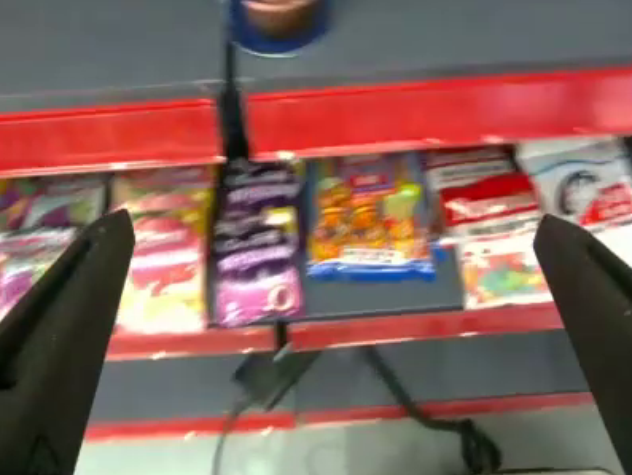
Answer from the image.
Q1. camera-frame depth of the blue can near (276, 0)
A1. 27.4 cm

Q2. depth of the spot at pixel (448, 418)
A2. 100.8 cm

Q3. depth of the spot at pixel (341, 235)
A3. 67.1 cm

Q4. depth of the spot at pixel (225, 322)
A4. 65.0 cm

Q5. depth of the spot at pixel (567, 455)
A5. 103.5 cm

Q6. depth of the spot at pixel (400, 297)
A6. 66.6 cm

